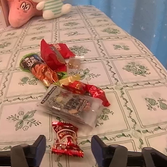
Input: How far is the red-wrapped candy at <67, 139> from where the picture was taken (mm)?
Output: 160mm
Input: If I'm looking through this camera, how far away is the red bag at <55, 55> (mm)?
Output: 241mm
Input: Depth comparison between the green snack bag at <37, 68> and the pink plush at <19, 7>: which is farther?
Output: the pink plush
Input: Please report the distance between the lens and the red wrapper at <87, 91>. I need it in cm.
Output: 21.7cm
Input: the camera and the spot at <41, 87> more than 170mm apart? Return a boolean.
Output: true
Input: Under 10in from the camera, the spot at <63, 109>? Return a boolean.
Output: true
